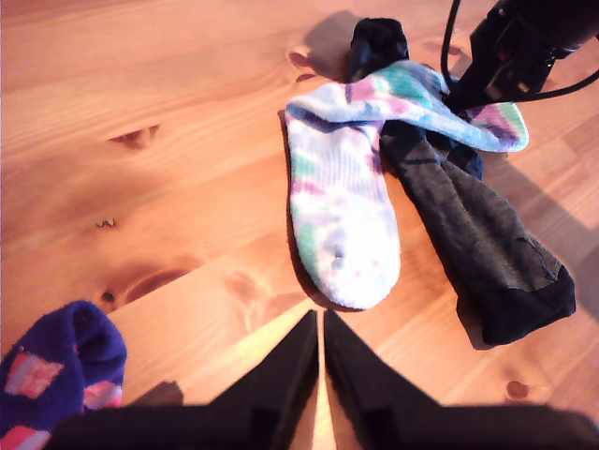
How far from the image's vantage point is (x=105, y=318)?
180 mm

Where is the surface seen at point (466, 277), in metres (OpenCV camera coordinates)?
(0.107, 0.030, 0.289)

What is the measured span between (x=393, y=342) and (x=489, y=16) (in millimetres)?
230

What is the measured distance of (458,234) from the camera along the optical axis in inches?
11.55

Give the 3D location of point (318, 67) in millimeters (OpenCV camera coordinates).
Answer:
(7, -132, 337)

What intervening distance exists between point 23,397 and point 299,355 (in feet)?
0.40

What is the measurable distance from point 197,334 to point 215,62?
19.3 cm

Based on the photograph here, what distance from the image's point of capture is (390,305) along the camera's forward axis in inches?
10.67

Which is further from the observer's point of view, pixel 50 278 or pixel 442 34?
pixel 442 34

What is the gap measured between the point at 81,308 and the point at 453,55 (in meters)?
0.38

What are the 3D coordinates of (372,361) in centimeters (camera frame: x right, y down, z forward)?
(1.4, 2.9, 9.6)

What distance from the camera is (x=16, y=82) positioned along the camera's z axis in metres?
0.25

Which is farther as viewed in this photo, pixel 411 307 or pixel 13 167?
pixel 411 307

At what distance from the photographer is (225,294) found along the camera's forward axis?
237mm

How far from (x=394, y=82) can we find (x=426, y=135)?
0.05 metres

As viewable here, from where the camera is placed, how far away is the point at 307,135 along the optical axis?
0.956ft

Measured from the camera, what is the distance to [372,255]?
0.865 feet

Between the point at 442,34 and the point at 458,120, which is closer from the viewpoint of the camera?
the point at 458,120

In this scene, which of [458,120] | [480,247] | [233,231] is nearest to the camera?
[233,231]

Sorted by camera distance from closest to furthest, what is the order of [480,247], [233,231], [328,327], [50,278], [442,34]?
[328,327] < [50,278] < [233,231] < [480,247] < [442,34]

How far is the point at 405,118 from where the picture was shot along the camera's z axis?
305mm

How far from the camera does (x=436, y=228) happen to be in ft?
0.99

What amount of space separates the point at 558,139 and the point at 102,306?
0.42m
